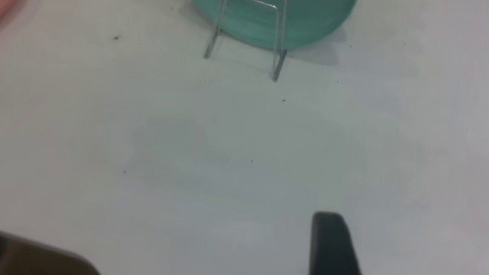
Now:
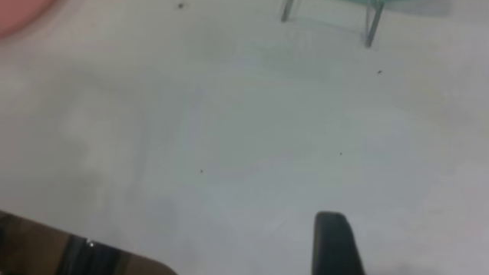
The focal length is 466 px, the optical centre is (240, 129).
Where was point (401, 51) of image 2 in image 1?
[301, 87]
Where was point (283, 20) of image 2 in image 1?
[205, 57]
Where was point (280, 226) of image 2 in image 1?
[197, 221]
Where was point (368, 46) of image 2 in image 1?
[275, 81]
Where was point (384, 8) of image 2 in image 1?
[288, 55]
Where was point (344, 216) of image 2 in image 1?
[254, 213]
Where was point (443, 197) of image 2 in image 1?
[336, 198]
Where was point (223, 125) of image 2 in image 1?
[149, 135]
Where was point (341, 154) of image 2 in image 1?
[252, 162]
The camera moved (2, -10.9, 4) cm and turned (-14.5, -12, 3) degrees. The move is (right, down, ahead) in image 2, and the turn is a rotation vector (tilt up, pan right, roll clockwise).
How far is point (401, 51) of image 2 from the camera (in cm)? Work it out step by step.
Same point in image 1: (301, 87)
Lens distortion: small
Without the rotation = (301, 87) rotated by (14.5, 12, -3) degrees = (406, -50)
Parallax in y = -50 - 51 = -101 px
Pixels from centre = -50 - 129 = -179 px
Depth = (focal length * move down - pixels from centre * move ahead) / parallax = (466 * (-10.9) - (-179) * 4) / (-101) = (-5079.4 - (-716)) / (-101) = -4363.4 / (-101) = 43.2 cm
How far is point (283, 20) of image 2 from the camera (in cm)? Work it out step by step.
Same point in image 1: (205, 57)
Lens distortion: small
Without the rotation = (205, 57) rotated by (14.5, 12, -3) degrees = (297, -73)
Parallax in y = -73 - 20 = -93 px
Pixels from centre = -73 - 129 = -202 px
Depth = (focal length * move down - pixels from centre * move ahead) / parallax = (466 * (-10.9) - (-202) * 4) / (-93) = (-5079.4 - (-808)) / (-93) = -4271.4 / (-93) = 45.9 cm
